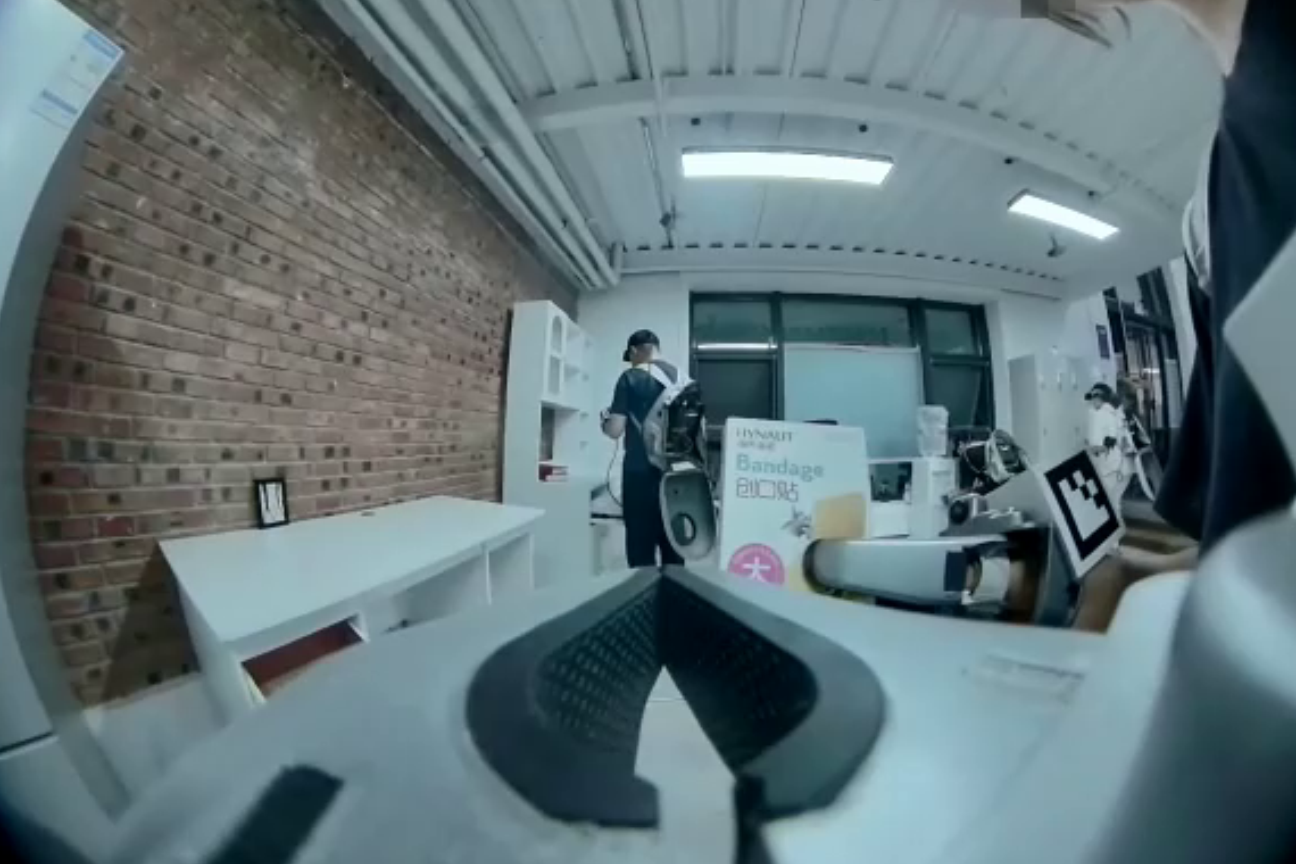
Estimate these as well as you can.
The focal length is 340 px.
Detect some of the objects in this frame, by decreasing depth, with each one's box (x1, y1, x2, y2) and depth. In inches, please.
- white bookshelf: [502, 300, 612, 587]; 107.6 in
- white cabinet: [509, 302, 591, 412]; 84.4 in

